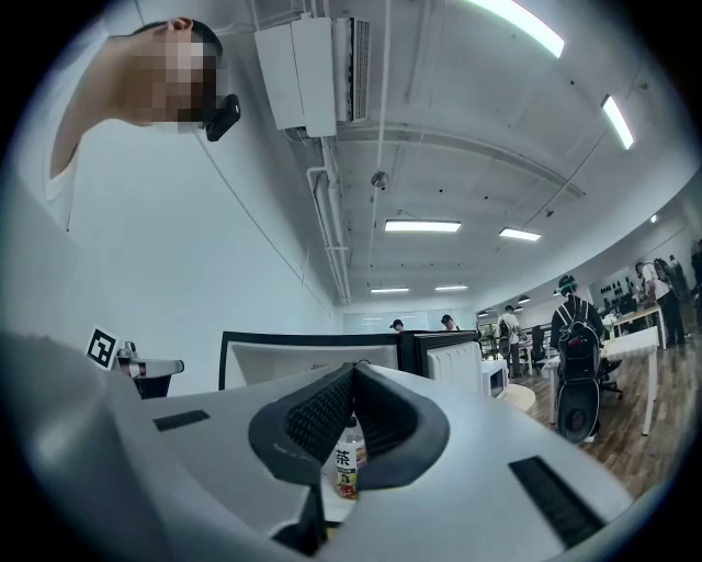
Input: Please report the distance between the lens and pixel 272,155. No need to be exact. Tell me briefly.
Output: I'd say 1.4 metres.
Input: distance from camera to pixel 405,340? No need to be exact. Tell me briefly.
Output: Looks like 0.3 metres.
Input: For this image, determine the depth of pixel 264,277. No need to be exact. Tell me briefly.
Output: Estimated at 1.4 metres.
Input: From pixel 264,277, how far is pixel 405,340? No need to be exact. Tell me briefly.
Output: Around 1.4 metres.
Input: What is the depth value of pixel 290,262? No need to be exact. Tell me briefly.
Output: Approximately 2.0 metres.
